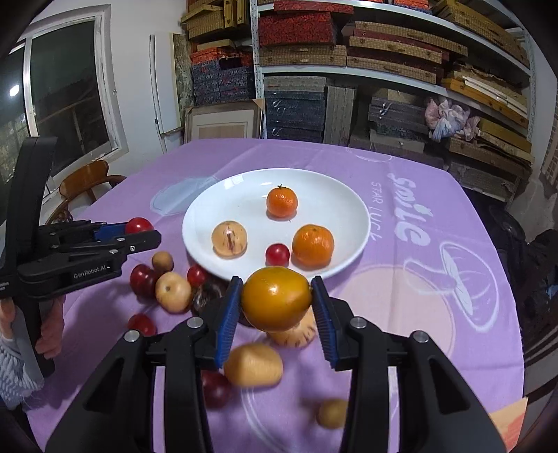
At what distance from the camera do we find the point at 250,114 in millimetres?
1236

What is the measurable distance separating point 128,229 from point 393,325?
29.7 centimetres

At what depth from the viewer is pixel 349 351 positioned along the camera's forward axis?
0.205ft

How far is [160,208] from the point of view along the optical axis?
0.38m

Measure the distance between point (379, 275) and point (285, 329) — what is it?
181mm

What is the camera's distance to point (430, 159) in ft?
3.31

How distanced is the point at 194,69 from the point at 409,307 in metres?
1.92

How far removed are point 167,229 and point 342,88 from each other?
4.096 feet

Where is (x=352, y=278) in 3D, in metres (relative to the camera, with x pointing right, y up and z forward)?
(0.092, -0.058, 0.241)

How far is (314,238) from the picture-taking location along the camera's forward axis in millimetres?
230

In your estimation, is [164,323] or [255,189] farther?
[255,189]

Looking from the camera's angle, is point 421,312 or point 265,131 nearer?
point 421,312

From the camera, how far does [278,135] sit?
54.13 inches

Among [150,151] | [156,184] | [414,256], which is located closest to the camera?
[414,256]

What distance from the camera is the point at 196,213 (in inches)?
12.13

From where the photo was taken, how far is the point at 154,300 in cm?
22.4

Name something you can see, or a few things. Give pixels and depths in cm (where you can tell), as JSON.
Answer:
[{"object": "pale round fruit", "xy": [229, 239], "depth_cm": 24.9}, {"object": "small red tomato", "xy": [277, 253], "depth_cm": 23.8}, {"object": "orange-yellow fruit", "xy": [276, 298], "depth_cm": 10.5}, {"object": "wooden chair", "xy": [87, 181]}]

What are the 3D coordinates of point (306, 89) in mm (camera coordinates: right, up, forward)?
(189, 871, 1117)
